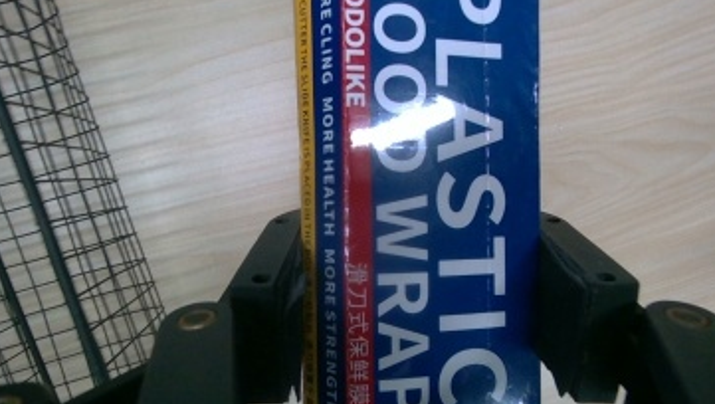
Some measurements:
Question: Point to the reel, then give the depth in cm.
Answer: I'd need a view that shows the reel, and this one doesn't.

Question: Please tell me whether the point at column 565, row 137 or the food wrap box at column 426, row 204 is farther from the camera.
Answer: the point at column 565, row 137

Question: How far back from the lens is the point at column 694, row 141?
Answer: 28.5 centimetres

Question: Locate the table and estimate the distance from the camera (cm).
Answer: column 672, row 103, 28.1 centimetres

